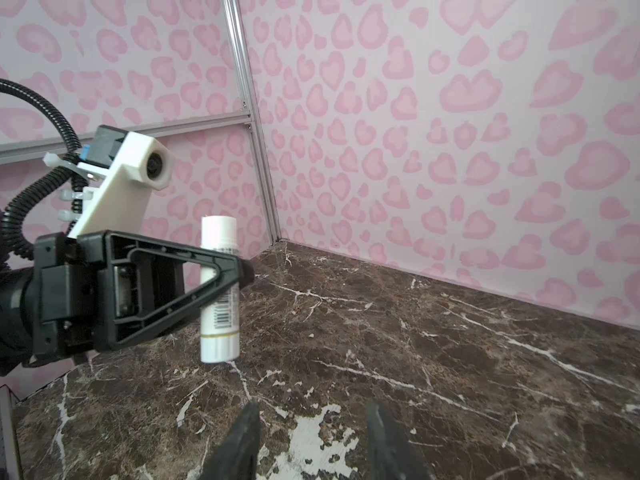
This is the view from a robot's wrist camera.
farther of the spot at (97, 80) and the white glue stick at (220, 347) ... the spot at (97, 80)
the spot at (600, 383) distance to camera ... 15 inches
distance from camera to the spot at (171, 100) ... 27 inches
the spot at (270, 269) distance to camera ... 31 inches
the spot at (531, 126) compared to the spot at (412, 235), nearer ... the spot at (531, 126)
direct distance the white glue stick at (220, 347)–the spot at (600, 383) ... 21 inches
depth of the spot at (296, 369) ... 18 inches
point-to-point distance the spot at (412, 235)–the spot at (171, 100) ... 27 inches
